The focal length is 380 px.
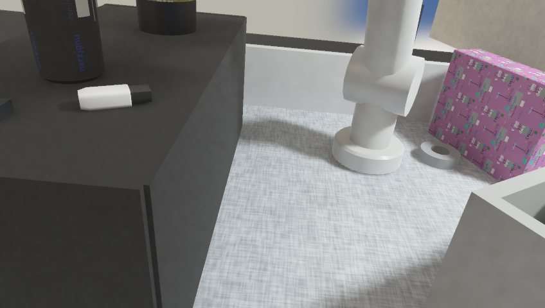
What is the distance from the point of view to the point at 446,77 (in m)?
0.702

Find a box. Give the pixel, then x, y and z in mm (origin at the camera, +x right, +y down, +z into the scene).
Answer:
(493, 113), at (358, -66, 617)

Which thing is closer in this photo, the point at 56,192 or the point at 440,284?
the point at 56,192

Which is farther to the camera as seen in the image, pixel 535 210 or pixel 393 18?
pixel 393 18

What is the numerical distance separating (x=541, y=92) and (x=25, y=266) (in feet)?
2.084

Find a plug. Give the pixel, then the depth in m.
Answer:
(113, 96), 0.277 m

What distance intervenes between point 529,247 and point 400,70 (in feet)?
1.111

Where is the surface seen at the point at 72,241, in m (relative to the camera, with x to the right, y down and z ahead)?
(-0.116, 0.051, 0.221)

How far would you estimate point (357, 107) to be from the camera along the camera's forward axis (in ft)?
1.963

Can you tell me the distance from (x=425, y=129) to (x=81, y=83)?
655 mm

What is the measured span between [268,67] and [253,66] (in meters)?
0.031

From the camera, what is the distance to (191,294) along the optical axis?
0.356 metres

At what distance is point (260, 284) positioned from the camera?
1.315ft

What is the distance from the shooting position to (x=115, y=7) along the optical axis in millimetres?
609

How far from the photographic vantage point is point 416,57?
55.0cm

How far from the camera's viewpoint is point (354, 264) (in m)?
0.437

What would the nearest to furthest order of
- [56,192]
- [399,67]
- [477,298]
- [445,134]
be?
[56,192] < [477,298] < [399,67] < [445,134]

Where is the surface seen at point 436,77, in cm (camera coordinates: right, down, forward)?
(32.7, -15.3, 75.8)

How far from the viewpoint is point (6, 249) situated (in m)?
0.227
